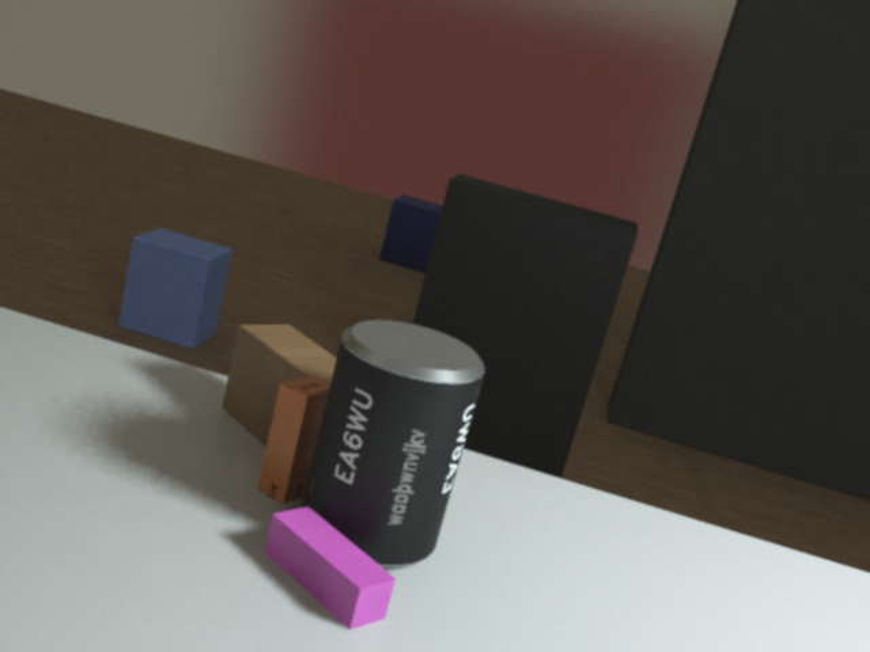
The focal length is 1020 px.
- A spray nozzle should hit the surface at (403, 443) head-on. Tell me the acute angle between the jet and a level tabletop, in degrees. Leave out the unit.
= 0
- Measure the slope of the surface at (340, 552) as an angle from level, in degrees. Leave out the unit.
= 0
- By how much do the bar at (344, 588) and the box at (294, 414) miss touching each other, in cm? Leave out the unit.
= 3.9
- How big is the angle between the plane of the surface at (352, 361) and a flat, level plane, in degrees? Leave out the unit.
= 89
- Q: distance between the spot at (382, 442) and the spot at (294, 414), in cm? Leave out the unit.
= 7.1
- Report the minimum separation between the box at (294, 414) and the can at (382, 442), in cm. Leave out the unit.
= 0.9
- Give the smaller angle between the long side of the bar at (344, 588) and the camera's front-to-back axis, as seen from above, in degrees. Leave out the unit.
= 48
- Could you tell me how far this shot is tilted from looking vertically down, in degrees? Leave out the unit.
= 74
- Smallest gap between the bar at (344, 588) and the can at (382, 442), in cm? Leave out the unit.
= 0.5
